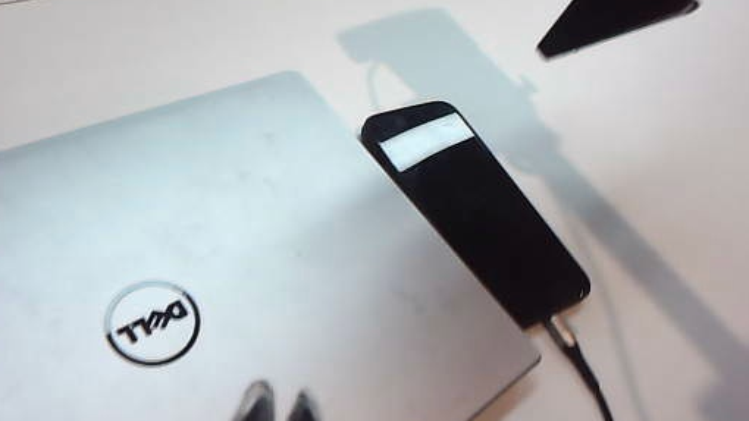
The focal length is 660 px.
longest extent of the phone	16.1 cm
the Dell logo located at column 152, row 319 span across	3.9 cm
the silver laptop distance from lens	29.1 cm
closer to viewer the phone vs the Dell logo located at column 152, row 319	the Dell logo
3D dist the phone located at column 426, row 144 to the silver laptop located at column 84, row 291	23.2 cm
